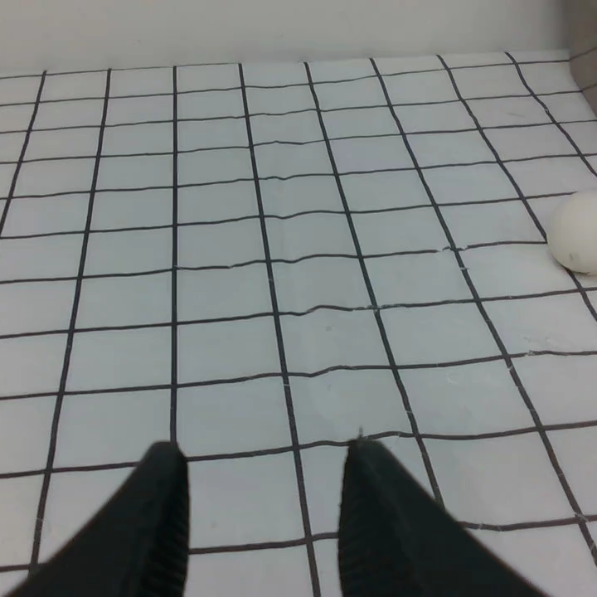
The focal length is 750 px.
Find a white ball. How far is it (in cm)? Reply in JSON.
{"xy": [594, 225], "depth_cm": 34.5}
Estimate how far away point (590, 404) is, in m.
0.303
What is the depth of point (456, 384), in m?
0.314
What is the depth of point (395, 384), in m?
0.315
